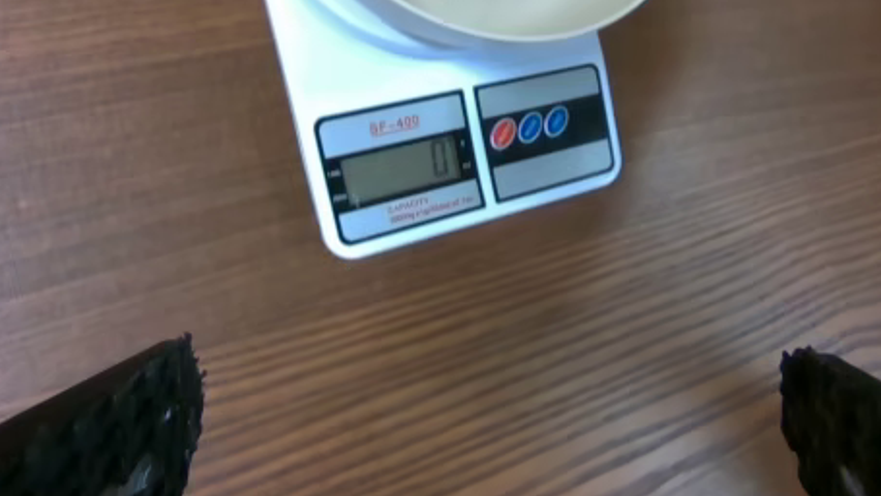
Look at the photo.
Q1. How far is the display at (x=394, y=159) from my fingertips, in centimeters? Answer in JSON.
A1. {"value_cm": 18.8}

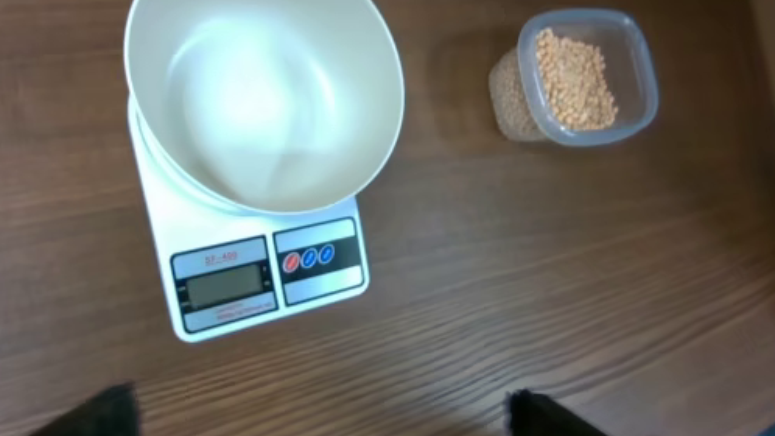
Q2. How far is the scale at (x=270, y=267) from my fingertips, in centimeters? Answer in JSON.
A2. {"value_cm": 27.2}

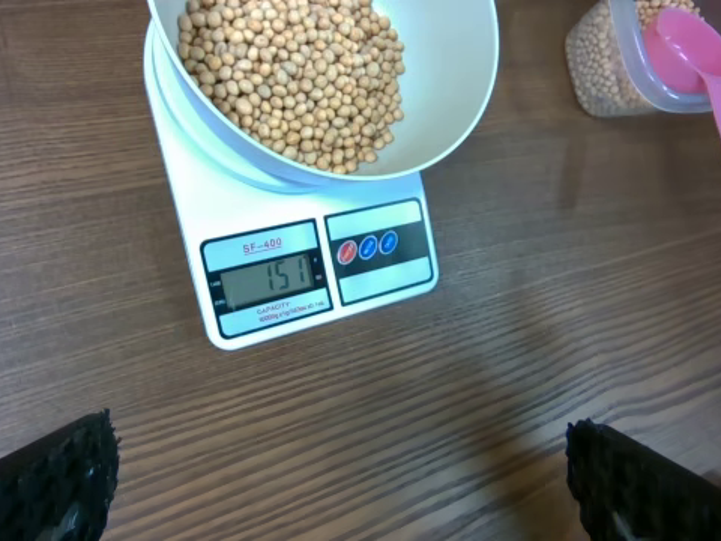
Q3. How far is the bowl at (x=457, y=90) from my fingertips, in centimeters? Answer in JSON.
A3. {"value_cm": 21.8}

